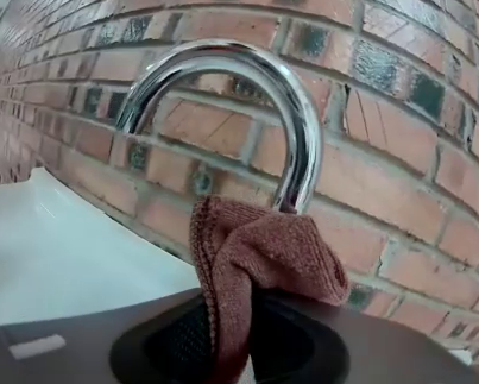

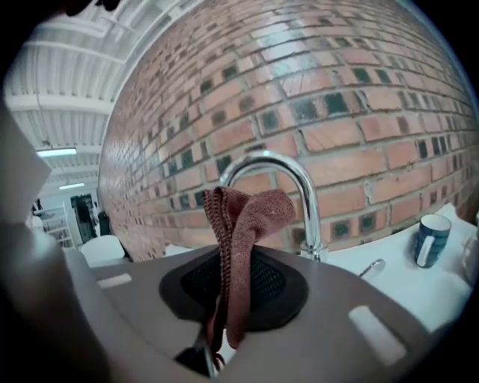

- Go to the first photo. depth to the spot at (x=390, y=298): 172 mm
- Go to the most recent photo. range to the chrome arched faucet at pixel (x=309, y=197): 138 mm
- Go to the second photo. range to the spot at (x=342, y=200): 179 mm
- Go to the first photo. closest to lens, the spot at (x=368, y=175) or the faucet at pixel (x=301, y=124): the faucet at pixel (x=301, y=124)
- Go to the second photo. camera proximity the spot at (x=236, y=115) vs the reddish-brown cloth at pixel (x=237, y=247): the reddish-brown cloth at pixel (x=237, y=247)
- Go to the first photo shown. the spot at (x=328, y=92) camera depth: 162 mm
